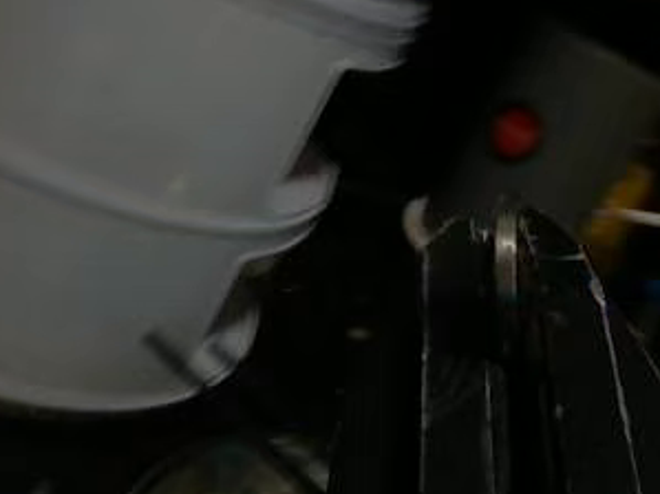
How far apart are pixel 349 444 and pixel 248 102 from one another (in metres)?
0.277

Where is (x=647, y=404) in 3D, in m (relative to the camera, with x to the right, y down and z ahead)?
(0.027, 0.013, 0.075)

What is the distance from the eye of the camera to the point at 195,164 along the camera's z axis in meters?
0.345

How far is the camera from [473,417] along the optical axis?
7.5cm

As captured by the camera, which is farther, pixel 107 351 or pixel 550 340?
pixel 107 351

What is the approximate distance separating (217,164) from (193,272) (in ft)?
0.161

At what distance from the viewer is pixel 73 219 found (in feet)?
1.115

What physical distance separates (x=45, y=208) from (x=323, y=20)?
0.124 metres

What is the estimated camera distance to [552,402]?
0.246ft

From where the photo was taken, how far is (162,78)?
12.72 inches

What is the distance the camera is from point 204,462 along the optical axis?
0.317m

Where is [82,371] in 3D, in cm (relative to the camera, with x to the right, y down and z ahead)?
(-9.9, 4.9, 37.6)

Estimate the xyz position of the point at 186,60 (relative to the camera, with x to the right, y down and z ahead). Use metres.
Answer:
(-0.052, -0.068, 0.322)

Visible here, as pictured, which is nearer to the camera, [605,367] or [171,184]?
[605,367]

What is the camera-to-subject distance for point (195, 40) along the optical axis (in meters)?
0.319

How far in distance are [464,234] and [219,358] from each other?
334 mm

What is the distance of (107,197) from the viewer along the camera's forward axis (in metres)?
0.336

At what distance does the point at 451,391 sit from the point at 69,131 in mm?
275

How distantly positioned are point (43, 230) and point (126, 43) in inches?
3.06

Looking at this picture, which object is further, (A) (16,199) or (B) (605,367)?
(A) (16,199)

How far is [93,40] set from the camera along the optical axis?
1.028 ft
